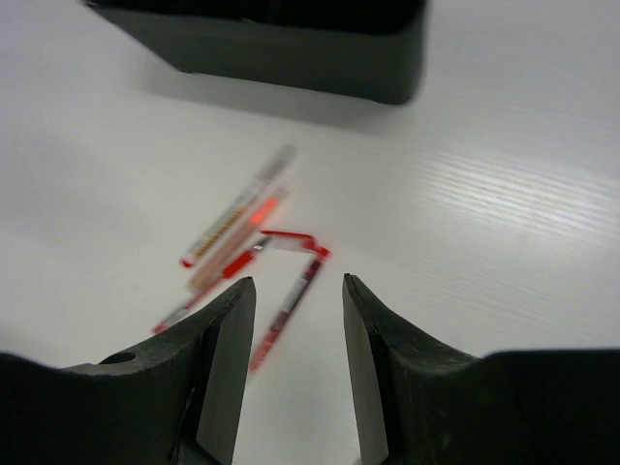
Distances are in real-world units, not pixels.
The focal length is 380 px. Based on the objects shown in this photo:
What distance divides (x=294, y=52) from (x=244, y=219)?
0.137 meters

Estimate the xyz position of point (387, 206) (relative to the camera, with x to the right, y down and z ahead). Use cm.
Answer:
(5.7, -2.2, 29.1)

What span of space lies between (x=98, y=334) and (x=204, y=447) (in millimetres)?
329

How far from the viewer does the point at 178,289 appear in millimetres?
333

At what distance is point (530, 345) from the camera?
0.834 feet

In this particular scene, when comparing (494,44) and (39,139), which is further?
(39,139)

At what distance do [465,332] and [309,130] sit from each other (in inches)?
7.70

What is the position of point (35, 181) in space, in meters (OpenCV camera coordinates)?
(-0.289, -0.056, 0.395)

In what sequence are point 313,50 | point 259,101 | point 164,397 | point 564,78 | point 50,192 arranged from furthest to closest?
1. point 50,192
2. point 259,101
3. point 564,78
4. point 313,50
5. point 164,397

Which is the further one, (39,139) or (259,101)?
(39,139)

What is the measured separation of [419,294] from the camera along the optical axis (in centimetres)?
27.7

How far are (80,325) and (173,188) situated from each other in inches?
6.27

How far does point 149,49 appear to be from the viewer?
0.313 meters

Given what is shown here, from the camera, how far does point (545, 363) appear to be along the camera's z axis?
0.033m

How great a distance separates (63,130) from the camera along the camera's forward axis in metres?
0.392

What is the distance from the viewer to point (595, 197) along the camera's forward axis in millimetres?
253

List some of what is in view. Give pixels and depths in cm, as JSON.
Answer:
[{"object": "pens", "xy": [254, 243], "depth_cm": 31.7}]

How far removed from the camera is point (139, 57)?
1.228ft
